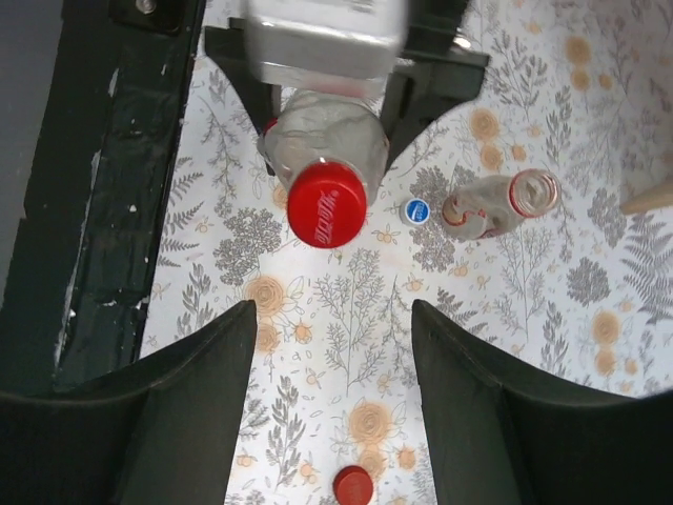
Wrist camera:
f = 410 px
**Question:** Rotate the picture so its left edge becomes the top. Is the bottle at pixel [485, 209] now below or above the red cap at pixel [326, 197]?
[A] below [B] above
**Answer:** A

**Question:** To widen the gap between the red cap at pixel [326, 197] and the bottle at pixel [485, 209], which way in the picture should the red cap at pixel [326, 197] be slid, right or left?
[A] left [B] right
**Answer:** A

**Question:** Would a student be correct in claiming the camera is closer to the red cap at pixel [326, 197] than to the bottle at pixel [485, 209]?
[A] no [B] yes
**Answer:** B

